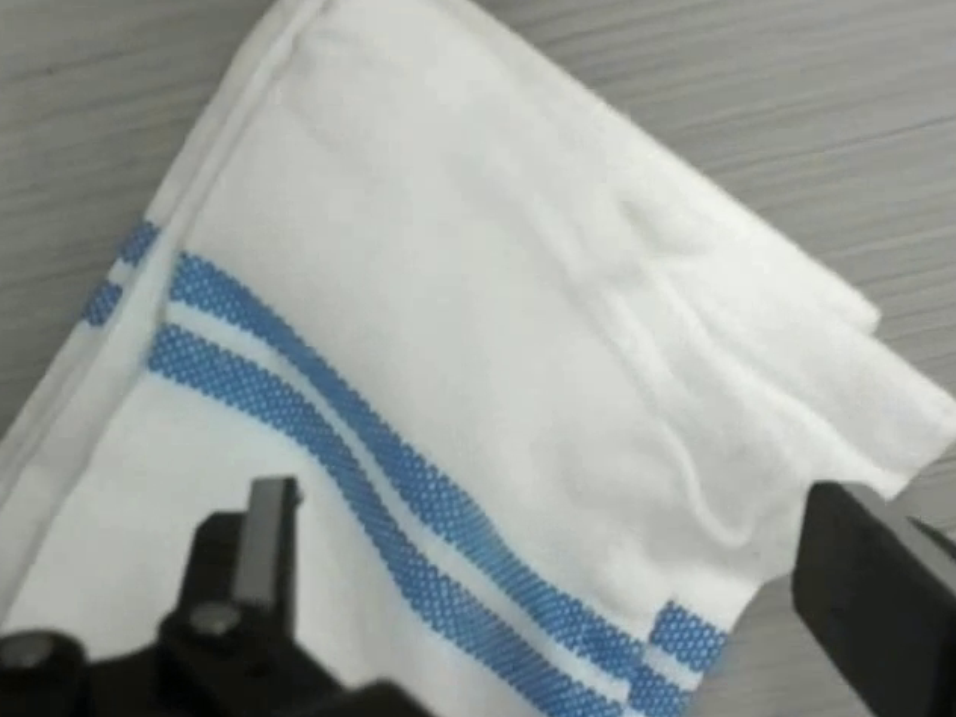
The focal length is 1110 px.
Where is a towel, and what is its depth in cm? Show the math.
Position in the image: (443, 310)
Opposite edges: (100, 286), (687, 700)
Size in pixels = sqrt((687 - 100)**2 + (700 - 286)**2) = 718 px
Physical size ~ 15.0 cm
Distance from the camera = focal length * physical size / size in pixels = 1110 * 15.0 / 718 = 23.2 cm
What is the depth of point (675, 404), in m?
0.225
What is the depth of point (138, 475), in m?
0.231
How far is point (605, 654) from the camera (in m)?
0.233
